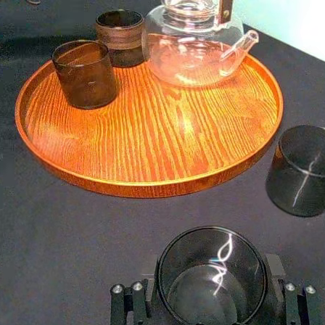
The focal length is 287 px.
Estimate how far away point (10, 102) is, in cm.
36.7
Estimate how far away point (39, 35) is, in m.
0.498
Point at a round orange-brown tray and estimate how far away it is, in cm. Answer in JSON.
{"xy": [156, 130], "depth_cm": 33.7}
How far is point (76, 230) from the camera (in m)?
0.248
